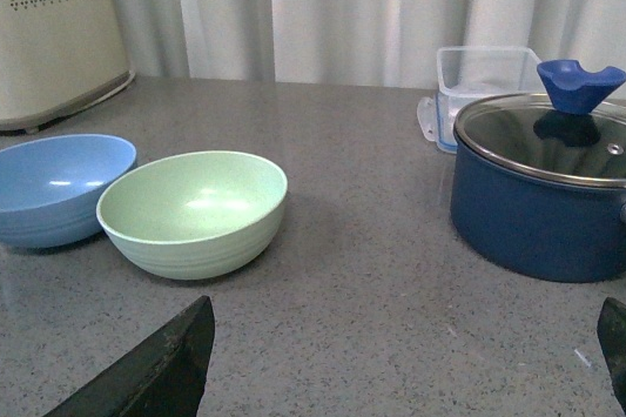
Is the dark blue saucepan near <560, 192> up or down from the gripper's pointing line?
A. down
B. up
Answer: A
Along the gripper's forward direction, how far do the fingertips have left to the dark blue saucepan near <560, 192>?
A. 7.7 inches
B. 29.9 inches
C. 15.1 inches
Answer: A
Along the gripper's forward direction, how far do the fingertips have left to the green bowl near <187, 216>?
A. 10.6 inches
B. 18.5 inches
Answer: A
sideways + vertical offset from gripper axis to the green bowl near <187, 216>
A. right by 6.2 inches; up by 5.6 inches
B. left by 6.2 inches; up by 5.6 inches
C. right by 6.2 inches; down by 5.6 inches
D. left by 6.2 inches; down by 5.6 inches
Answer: D
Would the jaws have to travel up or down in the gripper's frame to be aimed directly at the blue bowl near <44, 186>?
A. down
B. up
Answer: A
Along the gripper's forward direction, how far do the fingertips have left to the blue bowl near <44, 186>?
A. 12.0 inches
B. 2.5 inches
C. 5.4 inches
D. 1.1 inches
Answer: A
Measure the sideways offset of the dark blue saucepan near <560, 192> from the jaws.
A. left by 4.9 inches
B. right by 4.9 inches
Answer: B
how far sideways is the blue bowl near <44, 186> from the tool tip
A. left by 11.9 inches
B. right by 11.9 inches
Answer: A
